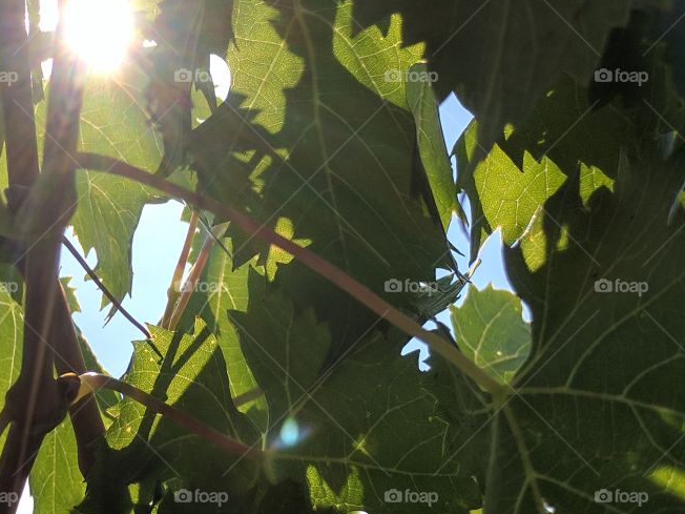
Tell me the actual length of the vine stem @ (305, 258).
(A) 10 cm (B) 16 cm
A

